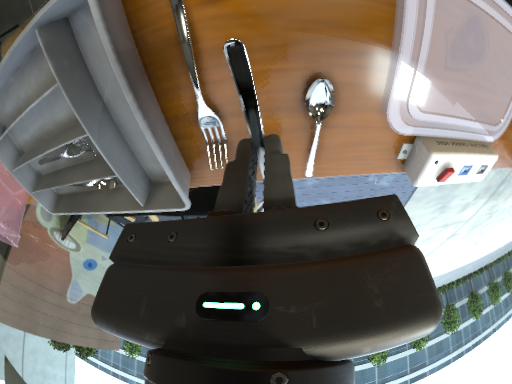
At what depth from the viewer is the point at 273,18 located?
0.124 meters

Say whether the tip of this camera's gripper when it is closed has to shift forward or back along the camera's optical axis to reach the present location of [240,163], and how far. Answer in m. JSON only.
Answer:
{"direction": "back", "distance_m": 0.032}

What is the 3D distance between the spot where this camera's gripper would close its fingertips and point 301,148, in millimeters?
100

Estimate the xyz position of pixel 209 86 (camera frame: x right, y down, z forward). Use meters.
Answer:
(-0.044, -0.100, 0.174)

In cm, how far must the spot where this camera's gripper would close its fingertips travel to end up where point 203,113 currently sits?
8.0

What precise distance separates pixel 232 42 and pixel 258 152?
0.251ft

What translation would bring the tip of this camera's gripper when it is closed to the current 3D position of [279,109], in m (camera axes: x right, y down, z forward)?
(0.020, -0.050, 0.045)

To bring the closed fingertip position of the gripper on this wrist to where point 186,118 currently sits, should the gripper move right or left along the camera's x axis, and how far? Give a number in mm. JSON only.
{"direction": "left", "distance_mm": 78}

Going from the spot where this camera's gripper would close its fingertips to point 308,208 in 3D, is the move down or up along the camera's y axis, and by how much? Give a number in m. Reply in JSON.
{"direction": "down", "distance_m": 0.038}

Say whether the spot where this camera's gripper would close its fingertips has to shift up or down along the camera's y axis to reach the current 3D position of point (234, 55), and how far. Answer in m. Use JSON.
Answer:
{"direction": "up", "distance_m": 0.044}

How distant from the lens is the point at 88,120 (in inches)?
5.88

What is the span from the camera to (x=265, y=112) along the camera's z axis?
0.649 ft

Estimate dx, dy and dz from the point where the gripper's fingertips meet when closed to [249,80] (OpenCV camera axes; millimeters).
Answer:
(-8, -34, -39)

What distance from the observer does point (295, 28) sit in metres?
0.130

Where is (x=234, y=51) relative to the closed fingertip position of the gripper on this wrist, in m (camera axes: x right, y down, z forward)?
(-0.016, -0.045, -0.054)

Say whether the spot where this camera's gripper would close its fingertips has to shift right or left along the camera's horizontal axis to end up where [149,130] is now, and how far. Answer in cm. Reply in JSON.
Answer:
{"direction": "left", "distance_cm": 9.5}

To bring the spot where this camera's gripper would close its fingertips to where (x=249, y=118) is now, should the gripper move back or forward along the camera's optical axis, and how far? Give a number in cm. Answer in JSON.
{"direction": "back", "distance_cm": 2.2}

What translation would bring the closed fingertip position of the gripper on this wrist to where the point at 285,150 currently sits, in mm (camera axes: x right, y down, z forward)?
(31, -16, 88)
